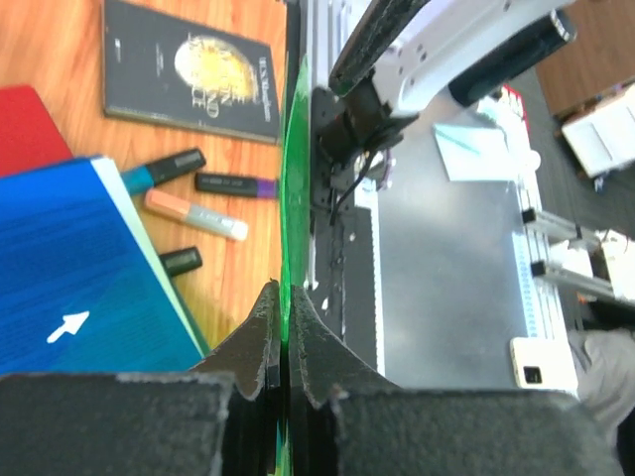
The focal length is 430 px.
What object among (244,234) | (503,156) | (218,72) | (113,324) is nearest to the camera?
(113,324)

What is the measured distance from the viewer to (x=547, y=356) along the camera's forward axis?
0.756 m

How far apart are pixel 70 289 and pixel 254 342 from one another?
0.333 m

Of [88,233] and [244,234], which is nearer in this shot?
[88,233]

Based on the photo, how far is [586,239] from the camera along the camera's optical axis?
94.8 cm

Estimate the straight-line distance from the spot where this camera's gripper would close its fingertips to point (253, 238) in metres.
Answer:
0.367

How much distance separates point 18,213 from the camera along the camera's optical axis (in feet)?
1.152

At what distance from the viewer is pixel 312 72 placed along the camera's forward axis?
0.656 m

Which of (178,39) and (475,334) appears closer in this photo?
(178,39)

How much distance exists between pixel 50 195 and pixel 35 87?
0.425 ft

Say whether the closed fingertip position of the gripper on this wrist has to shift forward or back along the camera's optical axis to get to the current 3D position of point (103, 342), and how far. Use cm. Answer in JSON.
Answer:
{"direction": "forward", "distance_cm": 20.9}

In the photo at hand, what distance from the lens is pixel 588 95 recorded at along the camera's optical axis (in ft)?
10.176

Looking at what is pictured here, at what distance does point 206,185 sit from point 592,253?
2.933 ft

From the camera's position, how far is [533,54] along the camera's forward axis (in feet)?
2.472

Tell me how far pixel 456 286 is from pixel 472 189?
0.206 m

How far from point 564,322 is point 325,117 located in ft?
2.002

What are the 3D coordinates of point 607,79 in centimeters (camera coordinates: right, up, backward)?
(195.1, 106.8, -301.4)

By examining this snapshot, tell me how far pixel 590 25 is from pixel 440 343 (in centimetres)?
334.7

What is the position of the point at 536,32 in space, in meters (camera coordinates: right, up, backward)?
(0.360, 0.340, -0.731)

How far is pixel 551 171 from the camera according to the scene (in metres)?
2.963

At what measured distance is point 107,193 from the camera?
403 mm

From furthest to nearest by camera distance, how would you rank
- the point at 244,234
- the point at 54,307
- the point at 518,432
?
the point at 244,234 > the point at 54,307 > the point at 518,432

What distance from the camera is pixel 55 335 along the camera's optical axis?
0.338 m

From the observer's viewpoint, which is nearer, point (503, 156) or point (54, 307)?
point (54, 307)

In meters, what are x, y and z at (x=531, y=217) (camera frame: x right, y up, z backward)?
(0.415, 0.039, -0.863)

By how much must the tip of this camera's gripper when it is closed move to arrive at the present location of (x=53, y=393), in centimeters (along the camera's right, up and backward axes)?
(-0.9, 0.7, 11.7)

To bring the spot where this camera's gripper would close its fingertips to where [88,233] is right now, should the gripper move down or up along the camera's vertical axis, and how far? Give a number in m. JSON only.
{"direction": "up", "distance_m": 0.023}
